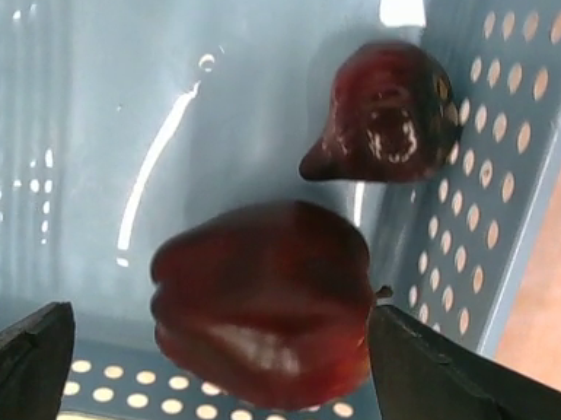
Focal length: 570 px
If a pan meant to centre the blue basket at (53,72) went the wrong way, which edge of the view would the blue basket at (53,72) drift toward, right or left?
1: left
2: right
Answer: 1
If this photo were rotated 180 degrees, would the blue basket at (53,72) end up right of centre?
1: no
2: yes
Answer: 2
